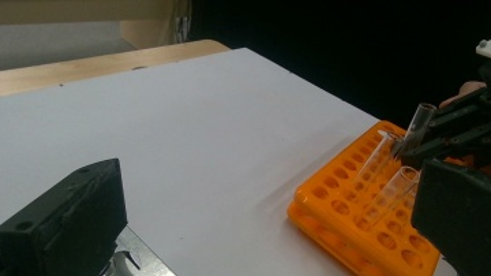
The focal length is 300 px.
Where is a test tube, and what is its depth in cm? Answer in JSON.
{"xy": [404, 179], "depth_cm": 20.7}
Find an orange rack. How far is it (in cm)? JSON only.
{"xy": [385, 252], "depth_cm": 23.3}
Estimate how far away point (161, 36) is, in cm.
185.6
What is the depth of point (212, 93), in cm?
46.7
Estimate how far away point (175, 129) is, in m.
0.376
